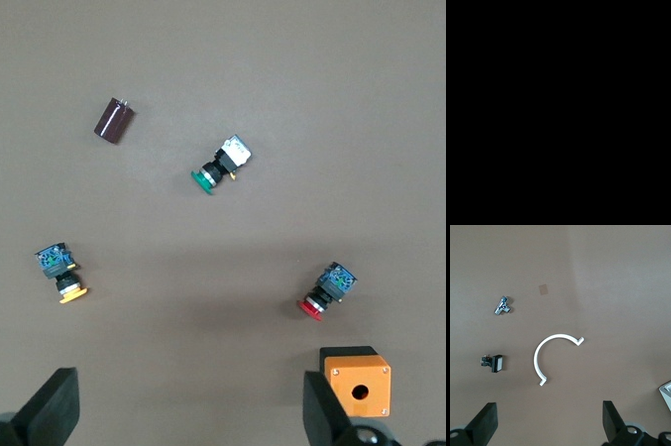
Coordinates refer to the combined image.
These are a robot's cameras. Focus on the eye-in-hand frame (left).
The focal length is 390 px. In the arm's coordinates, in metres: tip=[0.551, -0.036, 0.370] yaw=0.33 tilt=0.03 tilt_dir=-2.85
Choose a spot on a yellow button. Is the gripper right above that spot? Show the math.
Yellow button: pixel (60, 270)
Spot straight below the gripper: (218, 251)
Gap right in the picture ≈ -0.211 m
Gap up in the picture ≈ -0.021 m
Picture right, in the arm's axes = (cos(yaw), sin(yaw)) = (cos(0.33), sin(0.33)) = (0.946, 0.324)
Picture up, in the arm's axes = (-sin(yaw), cos(yaw)) = (-0.324, 0.946)
Move = gap right × picture right + gap up × picture up = -0.211 × (0.946, 0.324) + (-0.021) × (-0.324, 0.946) = (-0.193, -0.088) m
Target = tip + move = (0.551, -0.036) + (-0.193, -0.088) = (0.358, -0.124) m
Distance to move = √((-0.193)² + (-0.088)²) = 0.212 m
Lined up (within 0.02 m)? 0.212 ≥ 0.02, so no
